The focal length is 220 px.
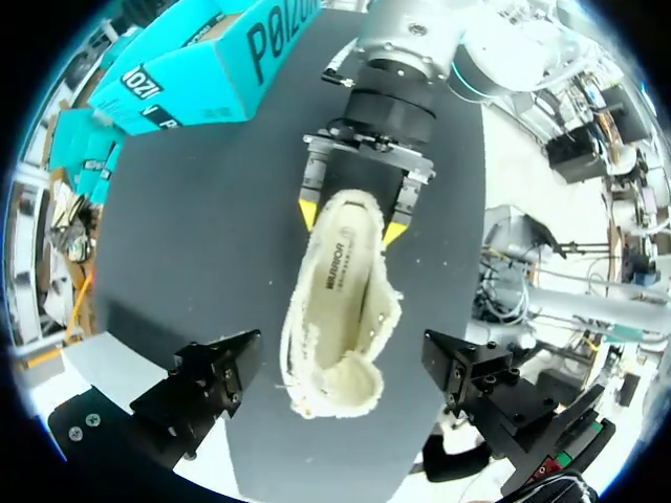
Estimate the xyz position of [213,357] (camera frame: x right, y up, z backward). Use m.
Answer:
(-0.047, -0.036, -0.065)

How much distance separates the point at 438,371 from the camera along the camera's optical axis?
8.2 cm

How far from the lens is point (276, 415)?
0.257 metres

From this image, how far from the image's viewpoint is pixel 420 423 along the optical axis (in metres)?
0.286

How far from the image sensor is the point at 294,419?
26.0 centimetres

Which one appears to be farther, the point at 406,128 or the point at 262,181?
the point at 262,181

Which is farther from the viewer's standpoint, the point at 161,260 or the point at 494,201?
the point at 494,201

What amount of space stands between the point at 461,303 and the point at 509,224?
77.9 cm

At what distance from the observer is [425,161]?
19.3 centimetres

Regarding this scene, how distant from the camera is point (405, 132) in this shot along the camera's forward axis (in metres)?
0.132

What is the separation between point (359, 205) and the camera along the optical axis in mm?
231

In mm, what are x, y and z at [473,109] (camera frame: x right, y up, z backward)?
(248, 282, -294)

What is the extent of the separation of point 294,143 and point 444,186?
21.6 centimetres

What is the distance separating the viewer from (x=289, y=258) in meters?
0.260

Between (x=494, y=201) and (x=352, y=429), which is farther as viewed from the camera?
(x=494, y=201)

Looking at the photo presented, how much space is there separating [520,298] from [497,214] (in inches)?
15.74

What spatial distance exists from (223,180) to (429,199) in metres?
0.277

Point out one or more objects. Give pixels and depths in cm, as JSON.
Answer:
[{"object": "shoe", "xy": [340, 304], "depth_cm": 24.0}]
